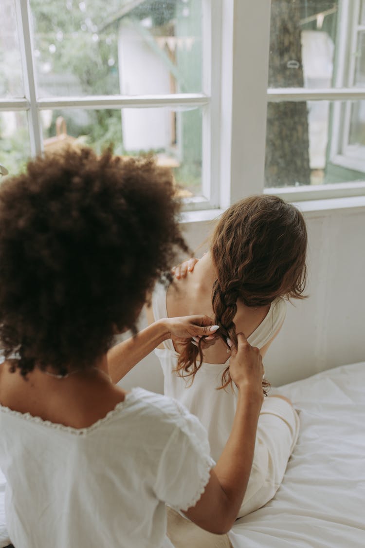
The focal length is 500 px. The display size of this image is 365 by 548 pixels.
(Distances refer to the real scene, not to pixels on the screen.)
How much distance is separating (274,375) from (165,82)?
3.80ft

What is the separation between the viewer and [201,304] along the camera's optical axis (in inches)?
48.9

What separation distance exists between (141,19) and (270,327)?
1078 millimetres

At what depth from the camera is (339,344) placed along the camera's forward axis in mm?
2006

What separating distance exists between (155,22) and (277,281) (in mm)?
1007

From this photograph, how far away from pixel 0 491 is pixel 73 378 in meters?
0.72

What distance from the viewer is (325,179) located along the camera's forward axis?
2.05 meters

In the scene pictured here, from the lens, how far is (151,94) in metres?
1.67

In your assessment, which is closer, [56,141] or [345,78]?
[56,141]

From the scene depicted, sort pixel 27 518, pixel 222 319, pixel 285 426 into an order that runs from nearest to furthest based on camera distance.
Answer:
pixel 27 518 < pixel 222 319 < pixel 285 426

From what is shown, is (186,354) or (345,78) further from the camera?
(345,78)

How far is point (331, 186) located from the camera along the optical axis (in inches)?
78.7

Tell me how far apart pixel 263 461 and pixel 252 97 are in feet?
3.69

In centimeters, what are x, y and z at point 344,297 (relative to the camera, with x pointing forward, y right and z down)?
(194, 63, 9)

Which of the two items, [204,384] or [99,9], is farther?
[99,9]

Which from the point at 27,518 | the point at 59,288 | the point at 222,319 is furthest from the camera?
the point at 222,319

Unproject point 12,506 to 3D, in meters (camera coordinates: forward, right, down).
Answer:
(0.80, -0.27, 0.37)

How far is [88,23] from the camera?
156 cm

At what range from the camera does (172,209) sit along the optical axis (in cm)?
70

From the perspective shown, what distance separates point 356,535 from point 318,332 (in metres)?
0.87

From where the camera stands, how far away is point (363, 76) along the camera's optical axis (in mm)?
2043

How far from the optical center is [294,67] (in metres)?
1.83

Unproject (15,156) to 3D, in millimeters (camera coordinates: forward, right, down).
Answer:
(1607, -539, -379)
